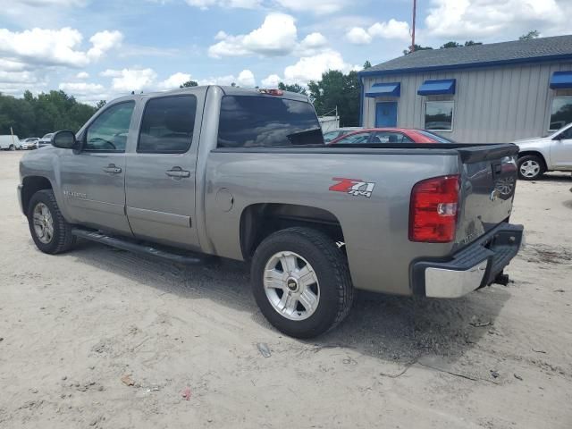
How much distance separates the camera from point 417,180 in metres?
2.84

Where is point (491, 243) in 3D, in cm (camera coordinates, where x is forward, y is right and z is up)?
(371, 161, -23)

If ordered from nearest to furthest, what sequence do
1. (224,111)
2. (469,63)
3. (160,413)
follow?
(160,413), (224,111), (469,63)

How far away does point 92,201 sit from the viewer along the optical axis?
5.02 m

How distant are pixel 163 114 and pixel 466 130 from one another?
15198 millimetres

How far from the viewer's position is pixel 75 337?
3645 mm

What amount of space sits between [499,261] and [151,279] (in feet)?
10.9

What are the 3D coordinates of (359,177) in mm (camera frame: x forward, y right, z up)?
(3049, 476, 240)

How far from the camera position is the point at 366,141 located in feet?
34.2

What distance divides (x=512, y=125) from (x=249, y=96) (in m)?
14.6

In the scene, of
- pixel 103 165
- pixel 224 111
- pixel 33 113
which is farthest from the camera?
pixel 33 113

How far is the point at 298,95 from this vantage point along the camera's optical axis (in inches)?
201

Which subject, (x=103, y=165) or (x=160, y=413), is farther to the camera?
(x=103, y=165)

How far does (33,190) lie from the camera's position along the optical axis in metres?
6.12

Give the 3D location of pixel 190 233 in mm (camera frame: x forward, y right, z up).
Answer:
(4117, -830, -168)

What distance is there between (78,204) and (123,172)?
3.27 feet

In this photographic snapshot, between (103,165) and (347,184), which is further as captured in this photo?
(103,165)

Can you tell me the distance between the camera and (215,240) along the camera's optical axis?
13.1ft

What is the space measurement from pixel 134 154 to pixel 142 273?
136 centimetres

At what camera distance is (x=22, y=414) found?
8.91 feet

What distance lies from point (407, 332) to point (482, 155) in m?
1.47

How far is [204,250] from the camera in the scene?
163 inches

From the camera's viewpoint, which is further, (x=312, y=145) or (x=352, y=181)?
(x=312, y=145)
